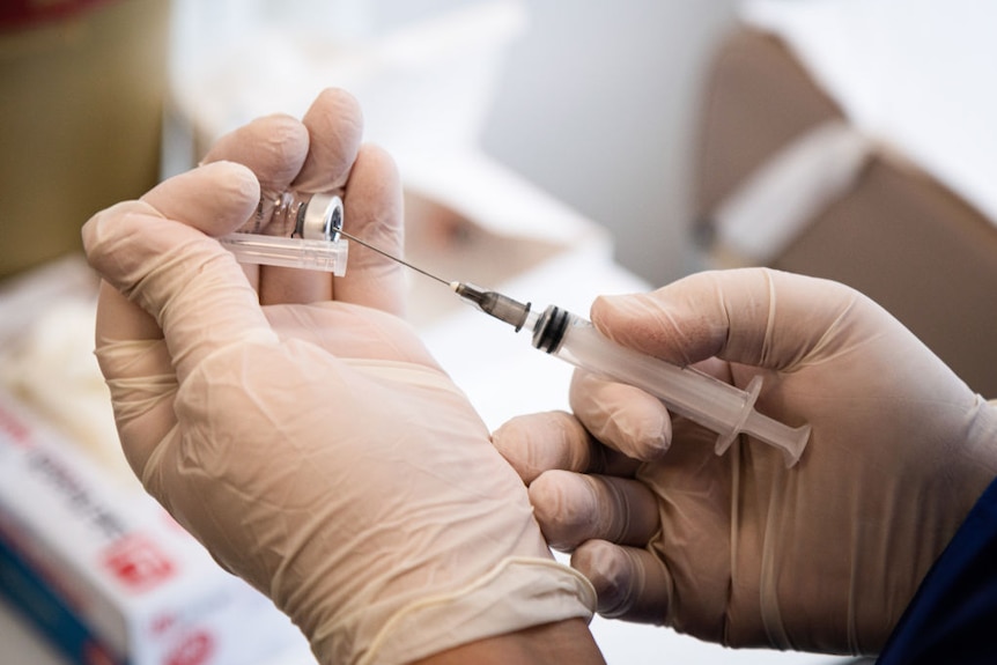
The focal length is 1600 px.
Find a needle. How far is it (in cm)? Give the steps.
Location: (392, 257)
Edges: (335, 230), (450, 285)
Apparent span = sqrt((450 - 335)^2 + (285 - 230)^2) = 127 px
Physical span: about 2.7 cm
Distance = focal length * physical span / apparent span = 1600 * 2.7 / 127 = 34.0 cm
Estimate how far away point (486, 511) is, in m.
0.318
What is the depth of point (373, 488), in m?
0.310
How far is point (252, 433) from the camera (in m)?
0.308
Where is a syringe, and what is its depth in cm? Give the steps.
Location: (636, 367)
Edges: (338, 231), (803, 446)
Apparent span = sqrt((803 - 338)^2 + (446 - 231)^2) = 512 px
Physical span: about 10.9 cm
Distance = focal length * physical span / apparent span = 1600 * 10.9 / 512 = 34.1 cm
